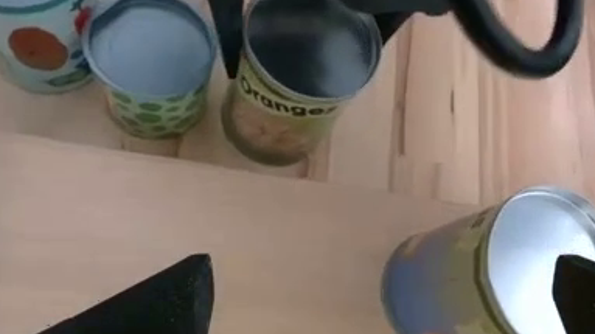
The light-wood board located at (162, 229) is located 16.7 centimeters from the end effector's fingertips.
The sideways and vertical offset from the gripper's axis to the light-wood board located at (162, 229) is 9.9 centimeters to the left and 5.0 centimeters down.
